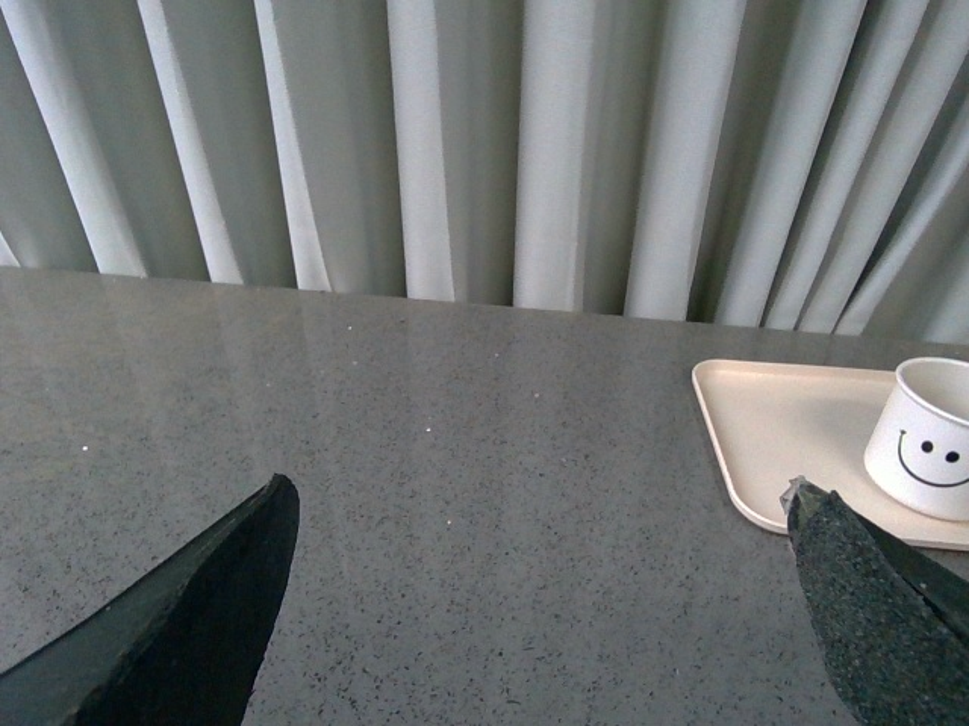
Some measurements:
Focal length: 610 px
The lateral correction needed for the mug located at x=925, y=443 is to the right.
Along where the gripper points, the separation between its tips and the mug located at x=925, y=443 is 25 cm.
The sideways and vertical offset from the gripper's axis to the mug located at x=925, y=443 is 29 cm right and 17 cm down.
